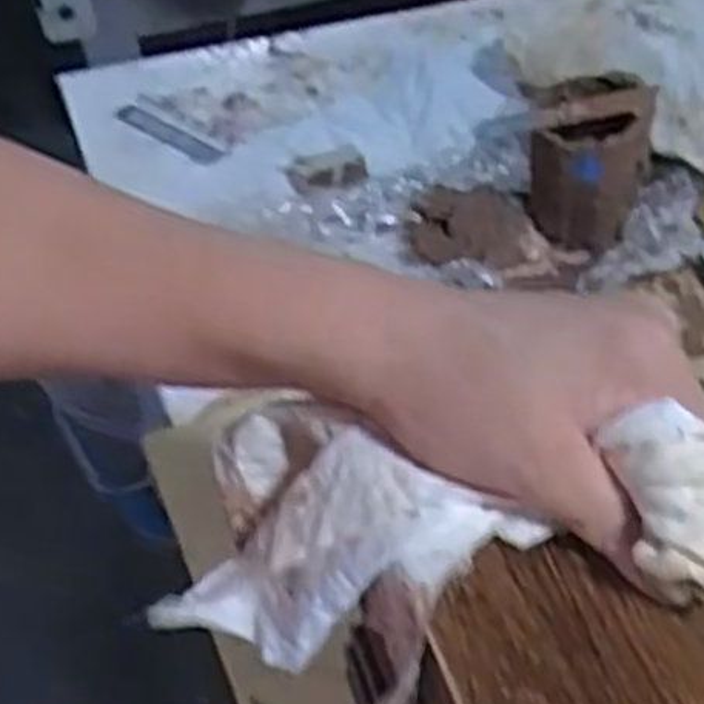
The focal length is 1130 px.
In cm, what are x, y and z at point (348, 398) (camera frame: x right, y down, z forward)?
(-0.1, 1.4, 34.1)

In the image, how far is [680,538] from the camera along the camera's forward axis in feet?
0.926

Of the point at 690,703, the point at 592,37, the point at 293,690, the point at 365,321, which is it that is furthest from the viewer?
the point at 592,37

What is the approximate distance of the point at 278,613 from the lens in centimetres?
38.0

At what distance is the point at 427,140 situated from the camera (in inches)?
28.33

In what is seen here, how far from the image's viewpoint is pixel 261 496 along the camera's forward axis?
1.266 ft

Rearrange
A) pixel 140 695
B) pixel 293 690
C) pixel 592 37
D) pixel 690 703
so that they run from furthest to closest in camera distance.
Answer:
pixel 140 695, pixel 592 37, pixel 293 690, pixel 690 703

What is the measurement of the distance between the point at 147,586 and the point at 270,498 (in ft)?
3.873

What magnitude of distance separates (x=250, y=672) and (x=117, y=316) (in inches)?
7.82

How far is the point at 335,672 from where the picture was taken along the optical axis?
474 mm

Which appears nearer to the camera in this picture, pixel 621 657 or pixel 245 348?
pixel 621 657

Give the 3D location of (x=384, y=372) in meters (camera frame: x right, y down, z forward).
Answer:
(0.009, 0.006, 0.326)

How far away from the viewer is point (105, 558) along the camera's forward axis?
152.4cm

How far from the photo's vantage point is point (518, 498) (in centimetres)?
31.4

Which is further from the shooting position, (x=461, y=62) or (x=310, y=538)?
(x=461, y=62)

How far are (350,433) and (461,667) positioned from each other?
3.24 inches

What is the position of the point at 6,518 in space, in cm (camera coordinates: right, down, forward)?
(-44.8, 22.4, 155.4)

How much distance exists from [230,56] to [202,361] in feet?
1.553

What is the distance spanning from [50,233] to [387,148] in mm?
412

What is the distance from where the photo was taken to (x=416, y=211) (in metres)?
0.666

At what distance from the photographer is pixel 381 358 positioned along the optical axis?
0.325 metres

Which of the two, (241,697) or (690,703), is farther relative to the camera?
(241,697)

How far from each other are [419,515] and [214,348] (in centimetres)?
8.1
